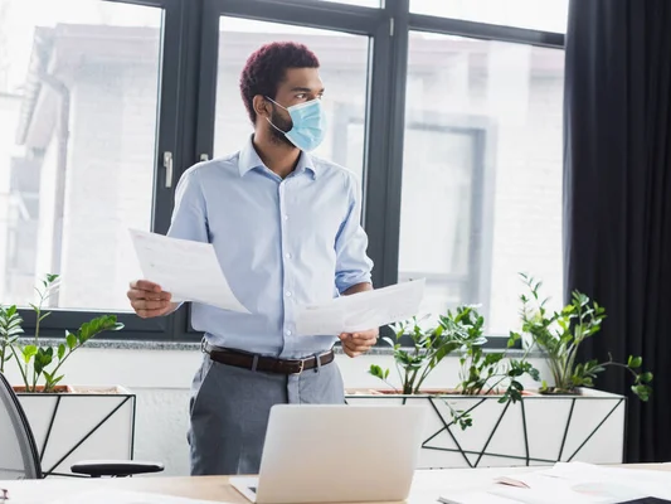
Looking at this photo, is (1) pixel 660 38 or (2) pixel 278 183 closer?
(2) pixel 278 183

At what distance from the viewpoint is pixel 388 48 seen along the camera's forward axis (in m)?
3.59

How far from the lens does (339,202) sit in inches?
93.3

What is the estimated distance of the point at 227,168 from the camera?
230cm

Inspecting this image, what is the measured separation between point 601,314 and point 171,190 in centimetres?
164

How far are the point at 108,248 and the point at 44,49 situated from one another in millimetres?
692

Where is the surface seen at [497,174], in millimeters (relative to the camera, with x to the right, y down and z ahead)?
(644, -307, 3840)

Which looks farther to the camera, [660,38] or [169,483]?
[660,38]

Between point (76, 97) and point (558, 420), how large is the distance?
1.96m

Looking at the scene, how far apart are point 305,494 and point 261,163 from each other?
97 cm

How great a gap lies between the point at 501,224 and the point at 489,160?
259mm

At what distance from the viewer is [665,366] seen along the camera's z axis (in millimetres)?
3788

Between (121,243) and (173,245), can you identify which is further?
(121,243)

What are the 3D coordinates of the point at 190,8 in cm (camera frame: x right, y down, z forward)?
(-50, -84, 335)

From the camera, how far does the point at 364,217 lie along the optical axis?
11.7 feet

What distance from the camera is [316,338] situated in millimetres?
2218

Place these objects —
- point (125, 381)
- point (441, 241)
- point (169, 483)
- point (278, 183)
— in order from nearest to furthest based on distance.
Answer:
point (169, 483) < point (278, 183) < point (125, 381) < point (441, 241)

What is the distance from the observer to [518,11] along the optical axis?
385 cm

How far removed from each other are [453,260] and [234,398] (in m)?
1.77

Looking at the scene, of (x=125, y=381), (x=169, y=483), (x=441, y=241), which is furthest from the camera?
(x=441, y=241)

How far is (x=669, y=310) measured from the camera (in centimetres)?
380

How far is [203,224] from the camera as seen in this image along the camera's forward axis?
2.25 meters

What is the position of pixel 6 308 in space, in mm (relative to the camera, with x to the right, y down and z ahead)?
(-1062, 181, 3156)
